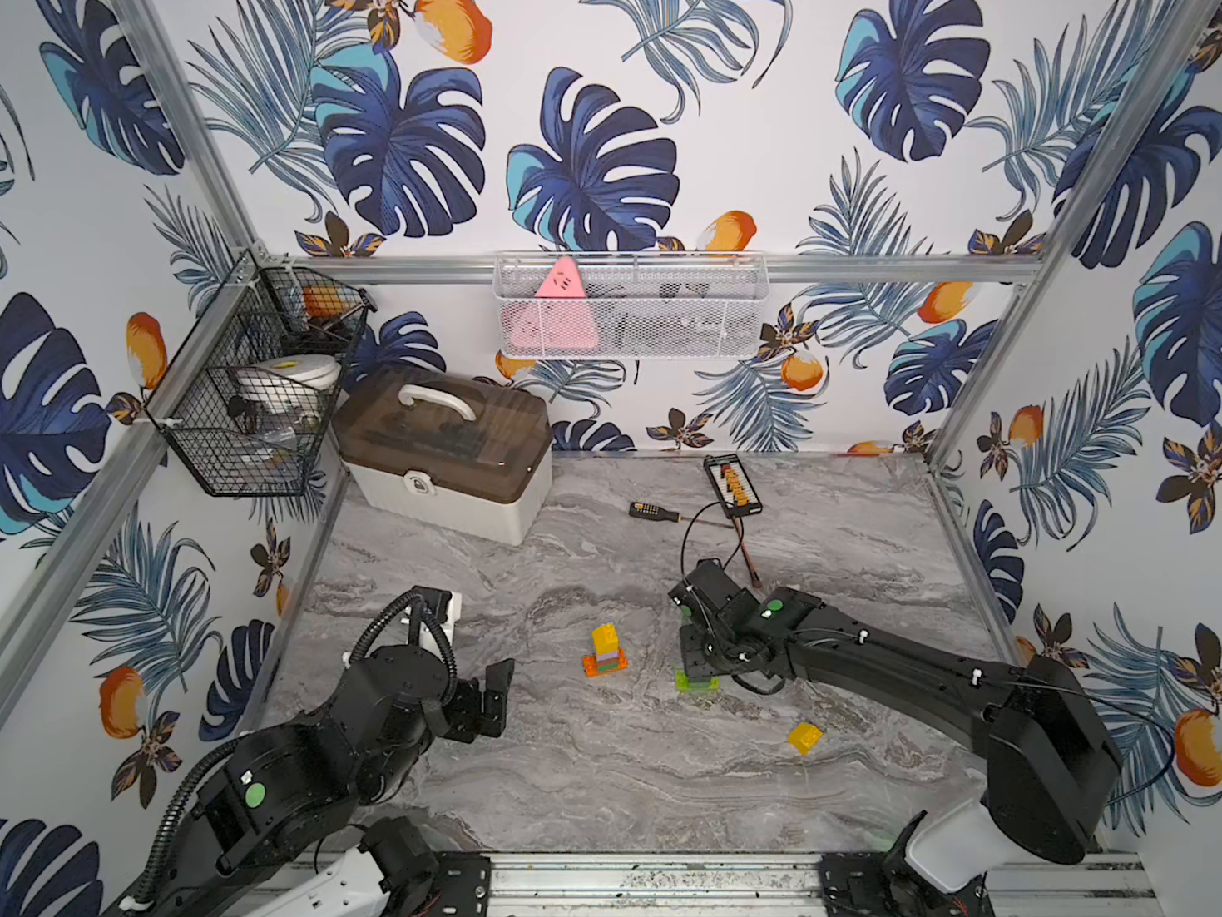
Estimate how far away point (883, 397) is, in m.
1.158
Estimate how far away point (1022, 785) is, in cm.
43.9
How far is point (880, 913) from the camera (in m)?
0.739
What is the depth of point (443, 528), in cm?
111.1
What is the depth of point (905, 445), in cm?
125.7
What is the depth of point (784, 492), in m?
1.181
